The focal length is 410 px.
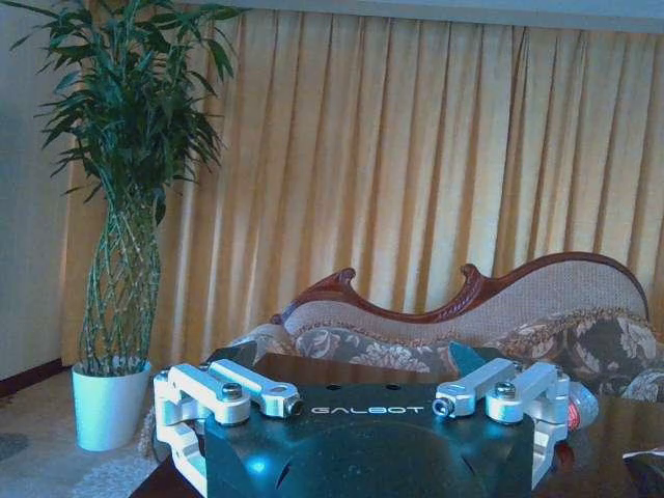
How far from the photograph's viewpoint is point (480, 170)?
7.784 feet

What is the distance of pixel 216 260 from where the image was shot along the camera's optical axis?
8.187 ft

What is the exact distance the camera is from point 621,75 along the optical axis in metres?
2.337

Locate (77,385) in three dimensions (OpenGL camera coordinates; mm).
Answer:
(-1086, -559, -1712)

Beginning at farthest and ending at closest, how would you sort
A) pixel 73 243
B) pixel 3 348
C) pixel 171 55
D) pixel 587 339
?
pixel 73 243
pixel 3 348
pixel 171 55
pixel 587 339

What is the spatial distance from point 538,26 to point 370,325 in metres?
1.987

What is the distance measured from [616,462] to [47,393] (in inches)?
105.71

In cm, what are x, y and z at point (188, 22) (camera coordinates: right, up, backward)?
(-65.3, 103.5, -181.5)

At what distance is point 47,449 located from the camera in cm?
175.8

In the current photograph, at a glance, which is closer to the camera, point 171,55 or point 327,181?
point 171,55

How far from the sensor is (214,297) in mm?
2501

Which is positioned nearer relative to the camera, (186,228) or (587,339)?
(587,339)

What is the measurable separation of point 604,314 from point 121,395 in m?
2.047

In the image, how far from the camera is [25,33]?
212.6 centimetres

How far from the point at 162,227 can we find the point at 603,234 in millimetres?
2642

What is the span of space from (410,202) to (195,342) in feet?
5.168

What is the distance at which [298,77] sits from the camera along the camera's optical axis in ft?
8.015

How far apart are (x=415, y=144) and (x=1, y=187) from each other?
7.327ft

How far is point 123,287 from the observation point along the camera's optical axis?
1.880 meters

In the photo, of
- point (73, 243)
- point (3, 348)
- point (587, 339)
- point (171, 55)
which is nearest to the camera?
point (587, 339)

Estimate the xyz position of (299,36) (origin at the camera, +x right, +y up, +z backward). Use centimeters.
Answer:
(-20.8, 129.8, -243.5)

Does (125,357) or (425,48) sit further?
(425,48)

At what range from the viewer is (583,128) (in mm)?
2364
